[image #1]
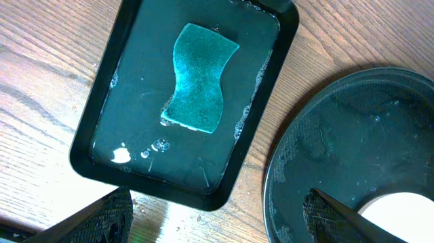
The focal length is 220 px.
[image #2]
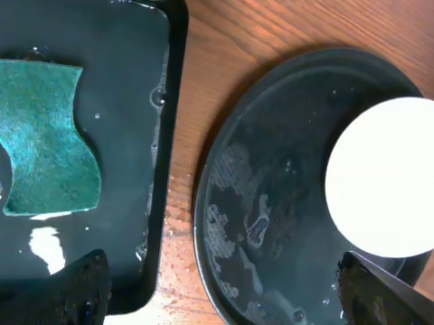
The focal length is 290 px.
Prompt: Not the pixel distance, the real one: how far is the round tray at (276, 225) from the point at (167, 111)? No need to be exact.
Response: around 17cm

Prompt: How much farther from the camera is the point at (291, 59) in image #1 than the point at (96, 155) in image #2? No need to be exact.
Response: 4cm

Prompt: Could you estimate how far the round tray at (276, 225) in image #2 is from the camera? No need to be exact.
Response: around 33cm

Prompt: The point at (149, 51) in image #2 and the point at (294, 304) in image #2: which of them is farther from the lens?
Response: the point at (294, 304) in image #2

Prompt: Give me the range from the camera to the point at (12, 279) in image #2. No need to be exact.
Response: around 24cm

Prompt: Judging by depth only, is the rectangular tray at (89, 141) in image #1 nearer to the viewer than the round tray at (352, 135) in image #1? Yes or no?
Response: yes

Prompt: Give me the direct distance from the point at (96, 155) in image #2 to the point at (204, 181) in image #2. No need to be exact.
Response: around 10cm

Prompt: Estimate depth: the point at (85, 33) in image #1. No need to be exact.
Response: around 25cm

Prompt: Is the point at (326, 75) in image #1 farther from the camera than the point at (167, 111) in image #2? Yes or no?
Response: yes

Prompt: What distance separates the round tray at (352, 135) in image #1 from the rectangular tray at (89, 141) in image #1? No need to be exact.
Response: around 36cm

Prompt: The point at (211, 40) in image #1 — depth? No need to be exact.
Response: around 26cm

